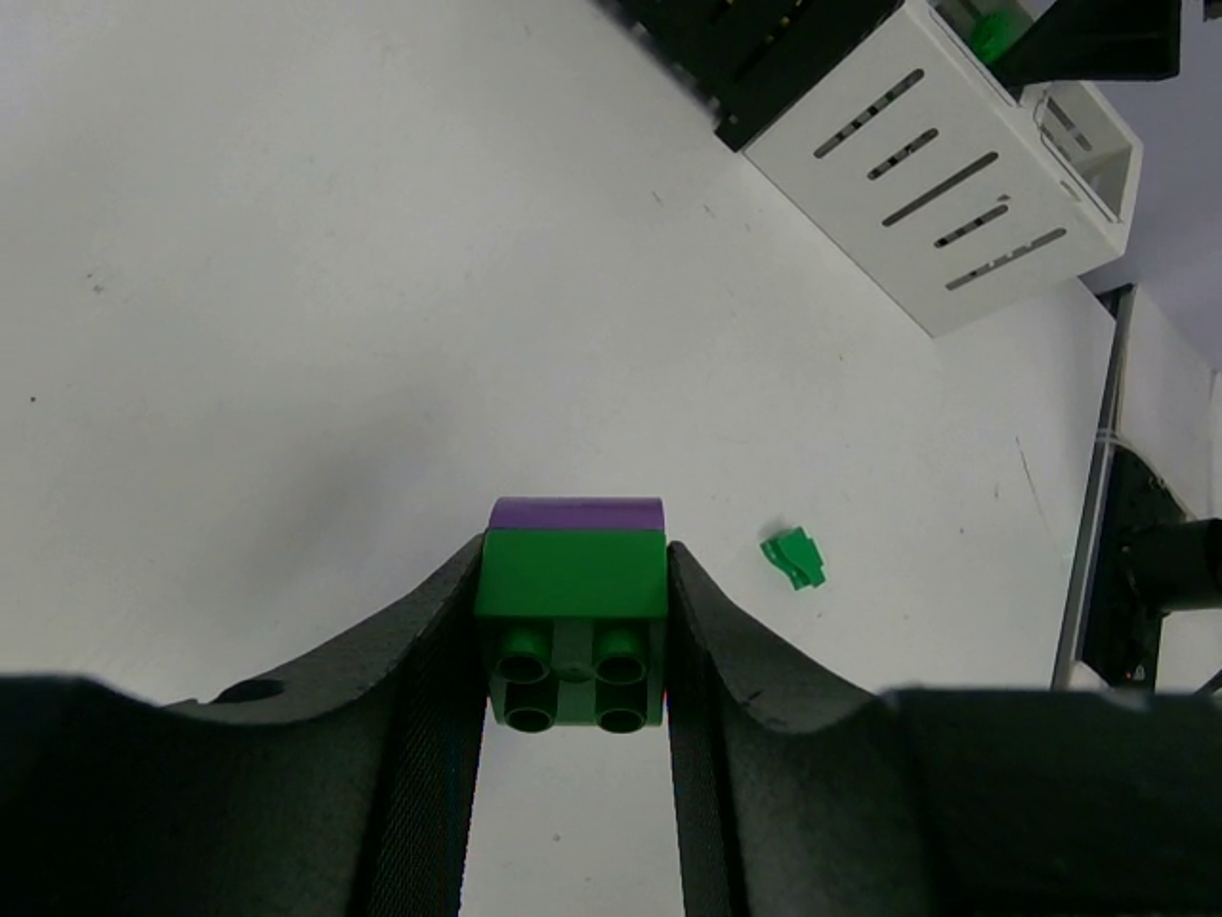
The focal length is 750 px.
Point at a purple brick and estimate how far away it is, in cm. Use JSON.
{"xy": [516, 511], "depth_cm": 14.4}
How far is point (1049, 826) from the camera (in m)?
0.030
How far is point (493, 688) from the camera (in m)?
0.136
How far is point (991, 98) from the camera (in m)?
0.383
